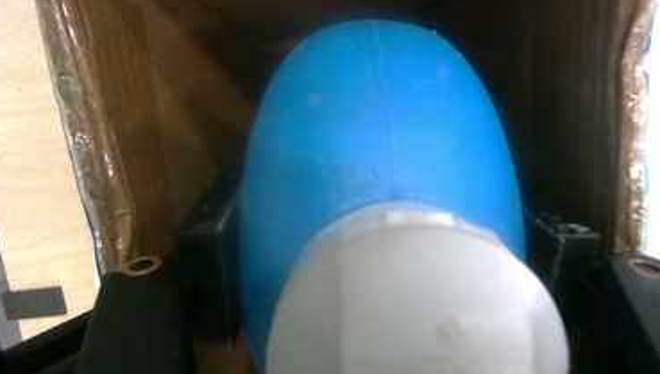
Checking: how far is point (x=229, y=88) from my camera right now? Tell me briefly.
From the lens, point (x=229, y=88) is about 150 mm away.
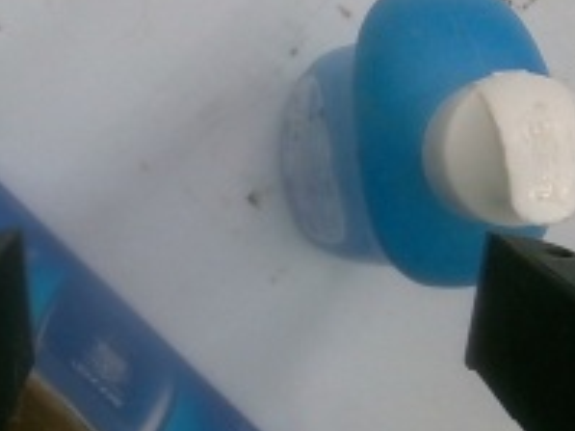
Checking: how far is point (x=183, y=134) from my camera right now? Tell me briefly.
From the lens, point (x=183, y=134) is about 315 mm away.
